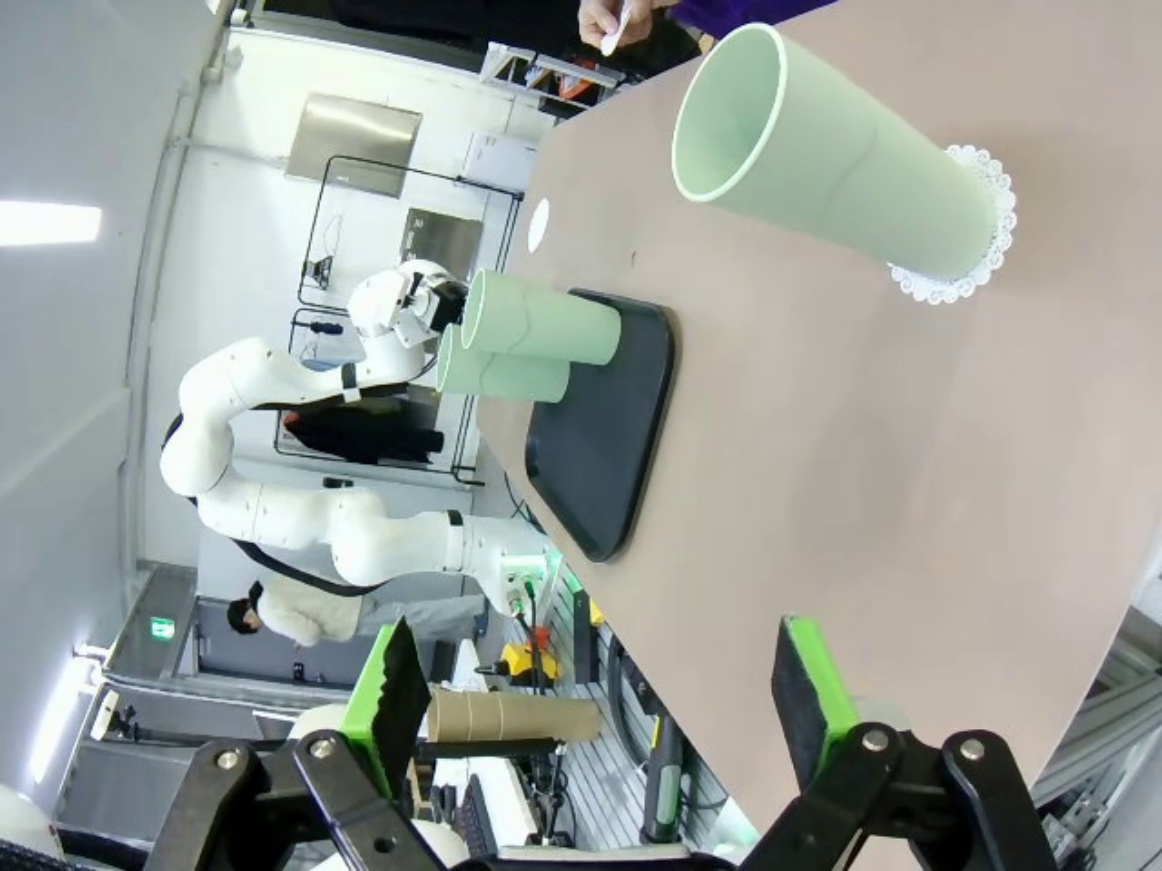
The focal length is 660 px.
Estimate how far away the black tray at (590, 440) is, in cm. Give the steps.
Physical size ≈ 26.4 cm
Endpoints: (567, 528), (628, 300)
Size in the image = √((628 - 567)² + (528 - 300)²) = 236 px
Distance from the camera = focal length · physical size / size in the image = 660 · 26.4 / 236 = 73.8 cm
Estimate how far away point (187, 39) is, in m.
2.914
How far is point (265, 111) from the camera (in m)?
3.613
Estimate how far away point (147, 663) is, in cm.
377.9
